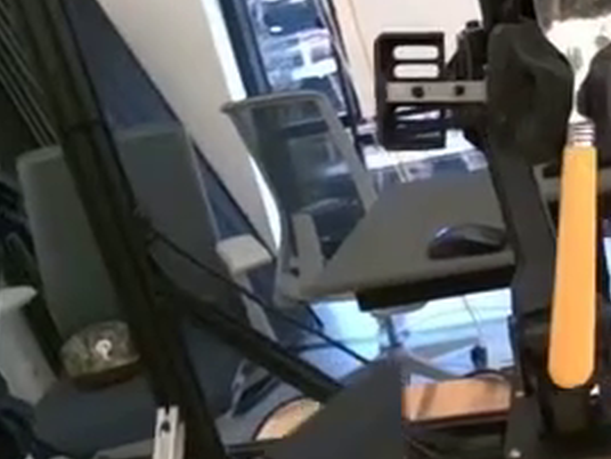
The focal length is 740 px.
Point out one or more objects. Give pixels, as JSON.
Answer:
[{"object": "orange-handled spoon", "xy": [573, 197]}]

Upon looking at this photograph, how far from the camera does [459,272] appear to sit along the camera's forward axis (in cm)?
104.0

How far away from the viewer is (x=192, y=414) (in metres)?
0.736

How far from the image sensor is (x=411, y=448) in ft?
2.244

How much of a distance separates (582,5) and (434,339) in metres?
2.551

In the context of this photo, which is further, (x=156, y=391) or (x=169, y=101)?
(x=169, y=101)

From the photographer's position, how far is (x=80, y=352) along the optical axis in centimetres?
207.1

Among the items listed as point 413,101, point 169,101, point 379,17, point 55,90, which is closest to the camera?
point 413,101

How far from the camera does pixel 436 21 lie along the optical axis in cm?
310.3

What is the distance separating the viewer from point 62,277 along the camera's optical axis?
211.3 cm

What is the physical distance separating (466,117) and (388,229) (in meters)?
0.963

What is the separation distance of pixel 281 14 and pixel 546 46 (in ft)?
11.272

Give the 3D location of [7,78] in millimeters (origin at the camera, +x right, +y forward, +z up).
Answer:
(-1027, 2979, 533)

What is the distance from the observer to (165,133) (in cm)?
207.8

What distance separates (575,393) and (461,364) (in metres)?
1.928

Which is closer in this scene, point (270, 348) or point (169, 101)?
point (270, 348)

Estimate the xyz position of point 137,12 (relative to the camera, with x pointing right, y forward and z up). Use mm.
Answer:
(-688, 3482, 932)

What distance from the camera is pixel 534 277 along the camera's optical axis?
0.612 metres
